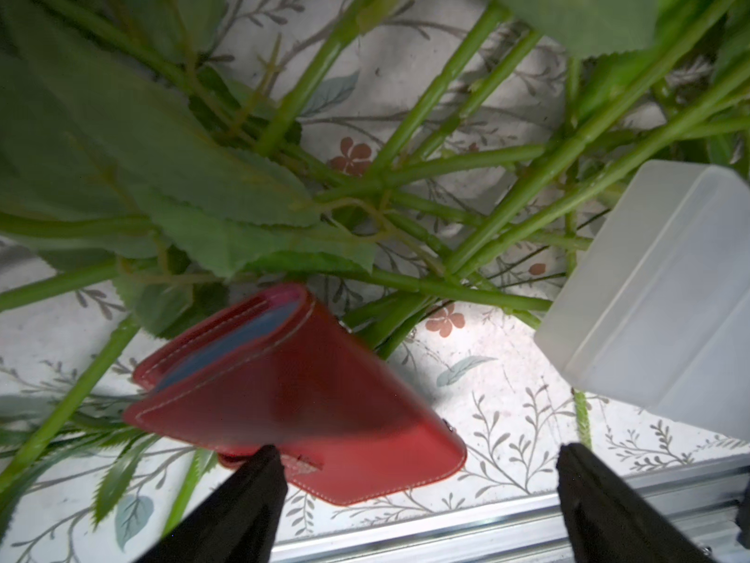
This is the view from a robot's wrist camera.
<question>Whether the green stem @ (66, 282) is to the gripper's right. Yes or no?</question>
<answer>no</answer>
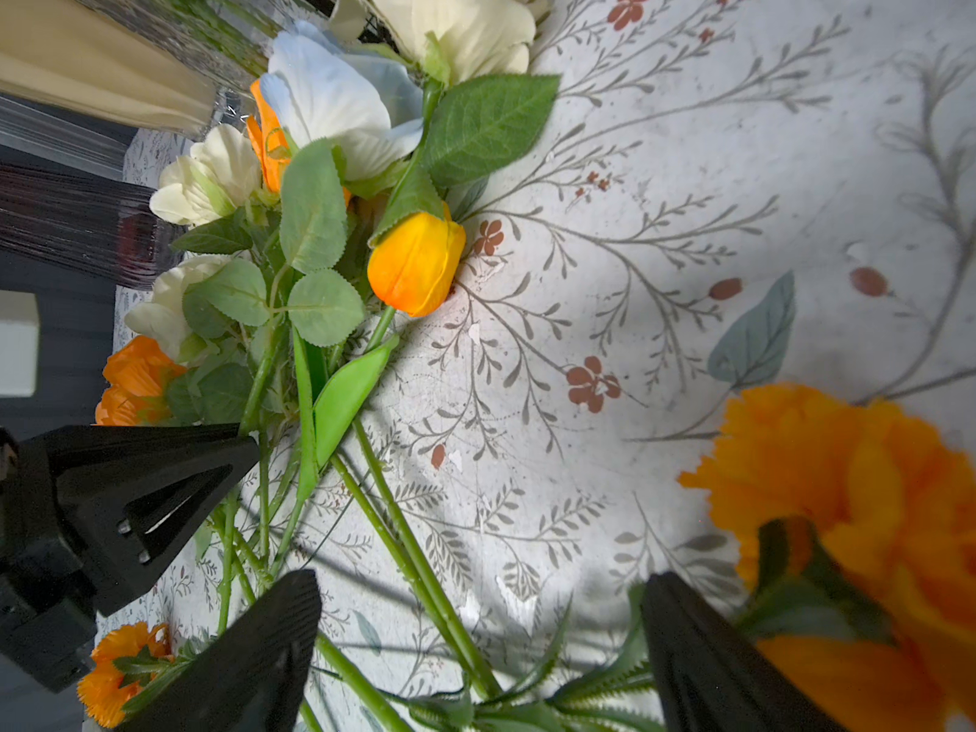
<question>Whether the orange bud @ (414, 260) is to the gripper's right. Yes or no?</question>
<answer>no</answer>
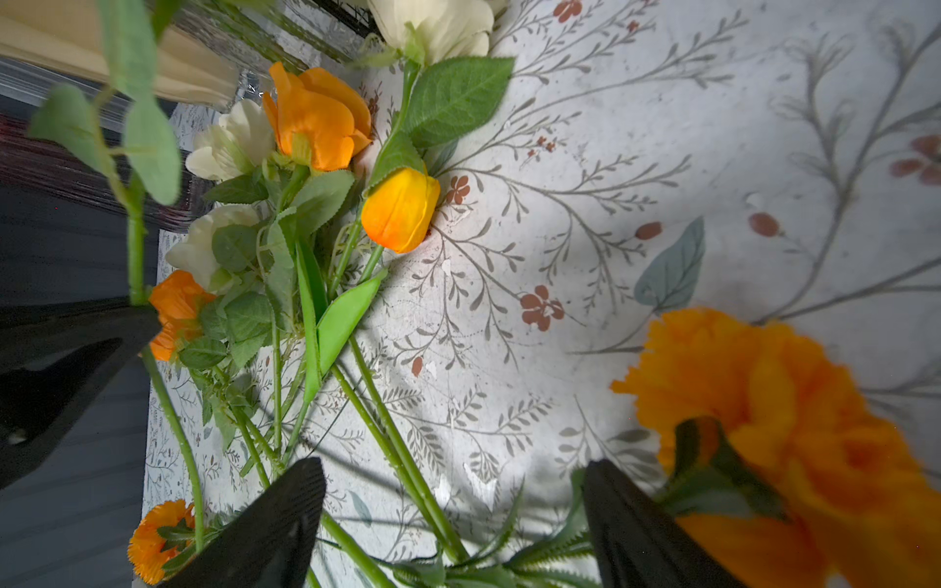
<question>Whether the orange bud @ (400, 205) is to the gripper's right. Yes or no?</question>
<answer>no</answer>
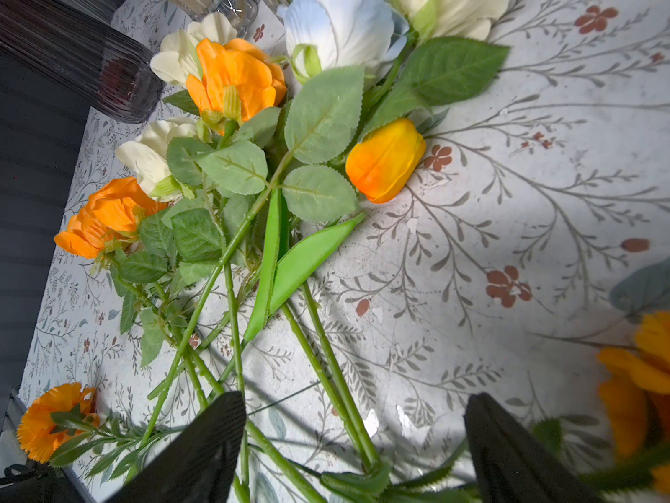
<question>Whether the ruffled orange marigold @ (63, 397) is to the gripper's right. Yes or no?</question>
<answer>no</answer>
